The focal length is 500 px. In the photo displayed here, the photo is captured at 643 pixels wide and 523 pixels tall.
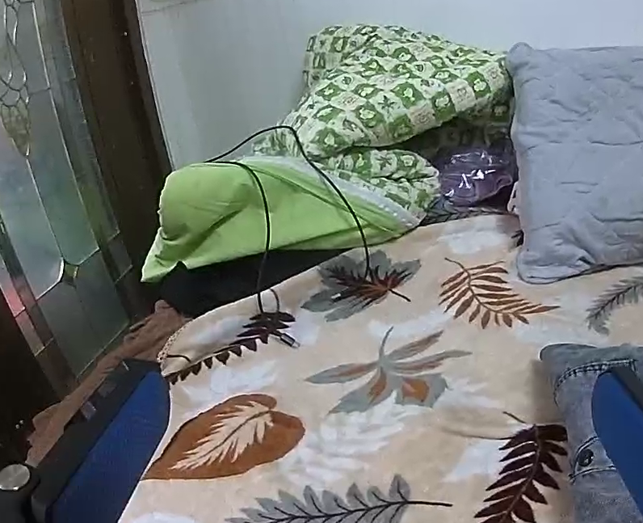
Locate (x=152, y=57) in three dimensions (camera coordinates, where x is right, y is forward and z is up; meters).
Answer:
(-0.446, 1.142, 0.508)

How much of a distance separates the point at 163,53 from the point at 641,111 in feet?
3.635

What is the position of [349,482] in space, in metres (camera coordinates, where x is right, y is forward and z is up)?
(0.021, 0.411, -0.197)

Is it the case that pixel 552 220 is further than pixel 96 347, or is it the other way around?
pixel 96 347

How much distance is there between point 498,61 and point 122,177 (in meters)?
0.872

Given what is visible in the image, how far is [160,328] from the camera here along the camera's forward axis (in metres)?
0.670

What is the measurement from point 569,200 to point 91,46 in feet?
3.376

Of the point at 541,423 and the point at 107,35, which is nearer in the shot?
the point at 541,423

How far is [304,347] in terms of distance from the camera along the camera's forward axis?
60.6cm

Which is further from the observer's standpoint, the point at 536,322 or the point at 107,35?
the point at 107,35

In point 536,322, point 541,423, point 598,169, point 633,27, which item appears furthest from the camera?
point 633,27

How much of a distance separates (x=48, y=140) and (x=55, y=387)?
502 mm

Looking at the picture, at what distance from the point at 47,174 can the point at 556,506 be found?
1.015 m

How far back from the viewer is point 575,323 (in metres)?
0.545

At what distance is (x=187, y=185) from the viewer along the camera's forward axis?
68.2 centimetres

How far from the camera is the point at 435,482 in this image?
39.2 cm

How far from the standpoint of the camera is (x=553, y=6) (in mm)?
866

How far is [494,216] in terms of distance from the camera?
77.5 centimetres

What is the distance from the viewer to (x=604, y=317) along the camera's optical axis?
540 mm

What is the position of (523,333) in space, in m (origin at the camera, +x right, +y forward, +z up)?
(0.236, 0.548, -0.088)

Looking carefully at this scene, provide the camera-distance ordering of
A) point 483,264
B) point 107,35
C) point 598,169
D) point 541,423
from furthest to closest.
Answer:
point 107,35 → point 483,264 → point 598,169 → point 541,423

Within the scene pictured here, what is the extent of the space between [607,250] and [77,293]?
3.302 feet

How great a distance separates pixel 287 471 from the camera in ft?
1.423
